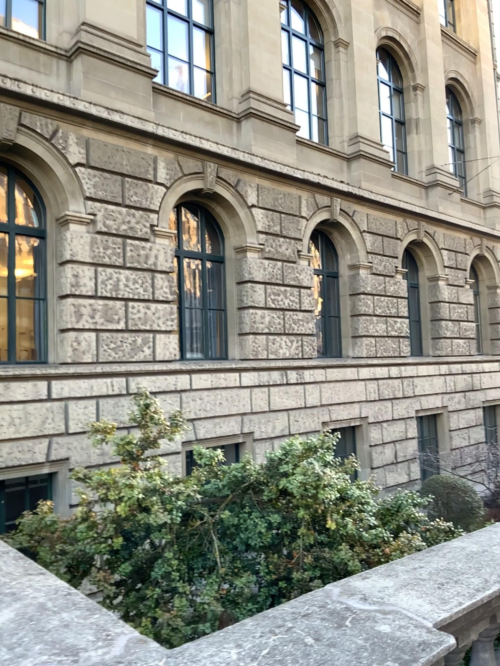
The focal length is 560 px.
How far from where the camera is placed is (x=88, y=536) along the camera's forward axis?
2758mm

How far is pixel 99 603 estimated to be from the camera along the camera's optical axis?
8.89 feet

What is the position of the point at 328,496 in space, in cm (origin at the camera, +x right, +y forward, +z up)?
(40, 279, -86)

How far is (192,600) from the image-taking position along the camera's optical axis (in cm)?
257

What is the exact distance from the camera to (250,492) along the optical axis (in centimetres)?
311

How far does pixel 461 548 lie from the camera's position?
1.88 m

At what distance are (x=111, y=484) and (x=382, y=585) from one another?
1.45m

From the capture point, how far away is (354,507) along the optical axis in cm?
289

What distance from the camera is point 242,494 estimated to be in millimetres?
3076

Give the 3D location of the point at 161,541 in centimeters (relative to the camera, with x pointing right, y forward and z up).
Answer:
(-42, 268, -104)

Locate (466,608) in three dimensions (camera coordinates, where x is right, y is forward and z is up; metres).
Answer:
(0.57, 1.47, -0.75)

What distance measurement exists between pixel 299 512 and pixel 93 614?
5.06 feet

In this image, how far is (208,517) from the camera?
9.43ft

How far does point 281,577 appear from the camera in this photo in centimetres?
282
